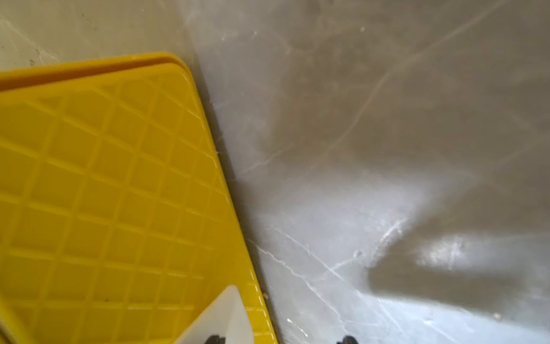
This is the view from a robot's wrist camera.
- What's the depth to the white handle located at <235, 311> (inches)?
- Roughly 4.2 inches.
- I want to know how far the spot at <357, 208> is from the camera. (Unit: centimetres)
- Roughly 9.0 centimetres.
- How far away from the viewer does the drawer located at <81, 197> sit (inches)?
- Roughly 2.9 inches.
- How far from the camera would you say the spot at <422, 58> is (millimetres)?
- Roughly 66 millimetres.
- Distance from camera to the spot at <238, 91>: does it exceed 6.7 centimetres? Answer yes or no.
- Yes.
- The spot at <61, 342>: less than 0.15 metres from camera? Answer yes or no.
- Yes.
